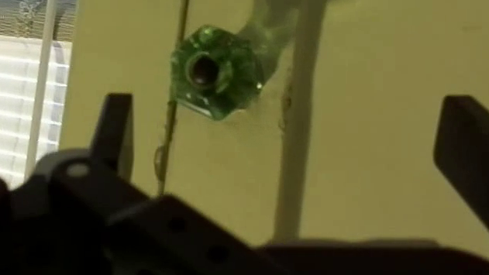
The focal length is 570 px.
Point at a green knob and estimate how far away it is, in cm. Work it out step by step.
Pixel: (218, 74)
Edge pixels: (174, 53), (258, 92)
Size in the image = √((258 - 174)² + (92 - 53)²) = 93 px
True size ≈ 2.9 cm
Depth = focal length · true size / size in the image = 570 · 2.9 / 93 = 17.8 cm
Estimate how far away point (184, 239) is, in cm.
8.8
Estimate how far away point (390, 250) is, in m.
0.10
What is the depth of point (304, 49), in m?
0.19
